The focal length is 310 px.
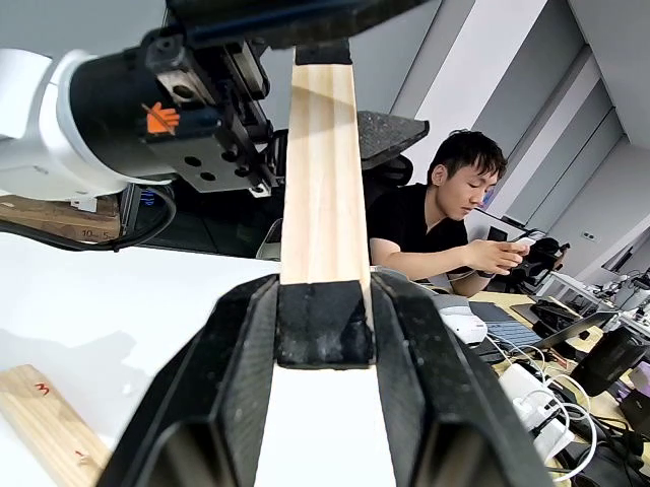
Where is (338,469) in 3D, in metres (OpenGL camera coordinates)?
(0.017, -0.242, -0.358)

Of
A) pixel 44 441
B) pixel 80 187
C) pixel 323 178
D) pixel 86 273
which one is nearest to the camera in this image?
pixel 323 178

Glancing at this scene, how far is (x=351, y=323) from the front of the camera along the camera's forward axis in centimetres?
8.8

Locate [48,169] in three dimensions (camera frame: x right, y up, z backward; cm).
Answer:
(-12.9, 4.3, -14.4)

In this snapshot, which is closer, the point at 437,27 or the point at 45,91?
the point at 45,91

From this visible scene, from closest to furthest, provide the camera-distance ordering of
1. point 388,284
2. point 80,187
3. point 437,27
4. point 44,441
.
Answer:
point 388,284, point 80,187, point 44,441, point 437,27

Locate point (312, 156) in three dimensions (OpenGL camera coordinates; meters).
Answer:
(-0.005, 0.043, -0.126)

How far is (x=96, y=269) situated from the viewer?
462mm

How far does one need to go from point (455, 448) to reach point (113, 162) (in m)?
0.169

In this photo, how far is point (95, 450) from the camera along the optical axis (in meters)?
0.273

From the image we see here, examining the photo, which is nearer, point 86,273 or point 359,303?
point 359,303

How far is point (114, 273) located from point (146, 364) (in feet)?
0.602

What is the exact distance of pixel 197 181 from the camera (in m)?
0.143

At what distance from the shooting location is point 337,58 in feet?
0.510

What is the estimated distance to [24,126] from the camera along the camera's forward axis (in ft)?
0.436

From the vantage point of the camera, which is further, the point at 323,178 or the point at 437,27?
the point at 437,27

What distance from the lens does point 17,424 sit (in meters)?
0.264

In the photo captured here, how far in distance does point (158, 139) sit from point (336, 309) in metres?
0.094

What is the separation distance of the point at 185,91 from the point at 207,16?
0.085 feet

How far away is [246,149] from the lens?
0.130 m

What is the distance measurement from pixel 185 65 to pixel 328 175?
6.0 cm

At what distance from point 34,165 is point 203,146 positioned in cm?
9.2

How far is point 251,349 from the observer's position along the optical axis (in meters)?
0.066
